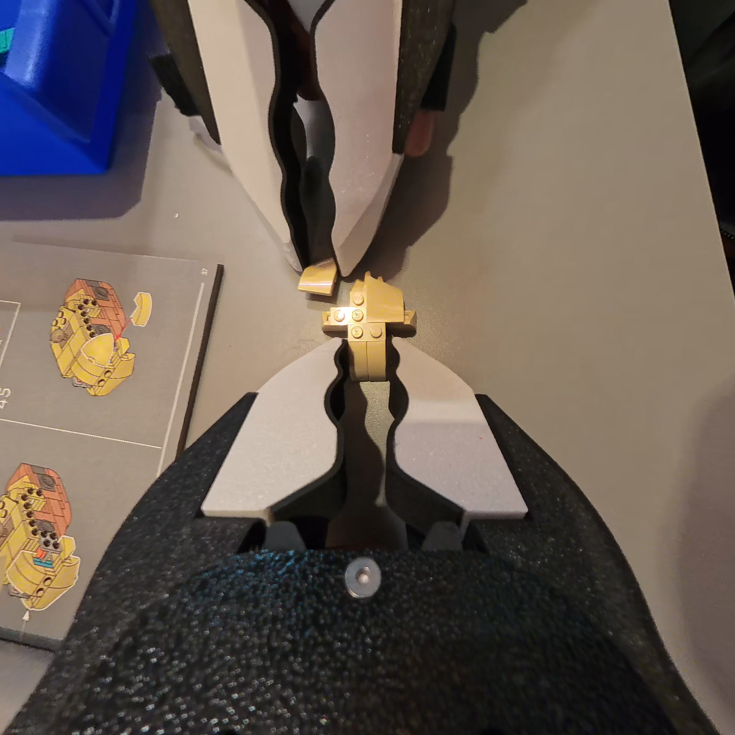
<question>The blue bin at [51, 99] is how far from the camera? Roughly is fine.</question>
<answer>Roughly 13 centimeters</answer>
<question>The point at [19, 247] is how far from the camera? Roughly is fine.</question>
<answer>Roughly 17 centimeters</answer>
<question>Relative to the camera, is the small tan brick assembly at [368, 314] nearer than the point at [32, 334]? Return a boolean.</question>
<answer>True</answer>
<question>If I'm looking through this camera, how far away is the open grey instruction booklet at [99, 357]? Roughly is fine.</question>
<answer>Roughly 15 centimeters</answer>
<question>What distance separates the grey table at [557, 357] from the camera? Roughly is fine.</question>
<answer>Roughly 14 centimeters</answer>
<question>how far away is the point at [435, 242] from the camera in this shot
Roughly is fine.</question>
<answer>Roughly 15 centimeters</answer>
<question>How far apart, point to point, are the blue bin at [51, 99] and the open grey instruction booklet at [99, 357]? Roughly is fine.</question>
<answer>Roughly 11 centimeters</answer>
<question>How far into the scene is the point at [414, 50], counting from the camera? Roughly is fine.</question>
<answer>Roughly 9 centimeters</answer>
